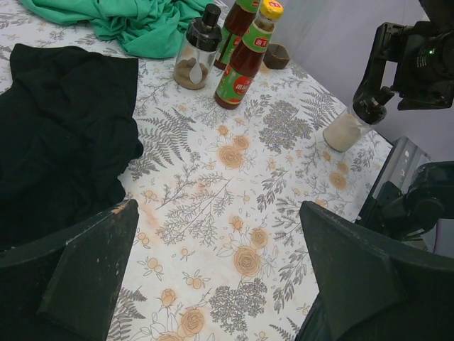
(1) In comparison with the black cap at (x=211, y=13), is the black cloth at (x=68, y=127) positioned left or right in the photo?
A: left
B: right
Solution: A
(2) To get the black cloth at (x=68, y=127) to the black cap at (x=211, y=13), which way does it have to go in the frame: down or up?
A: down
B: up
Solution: B
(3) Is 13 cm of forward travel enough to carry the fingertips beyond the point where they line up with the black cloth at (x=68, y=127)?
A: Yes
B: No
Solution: B
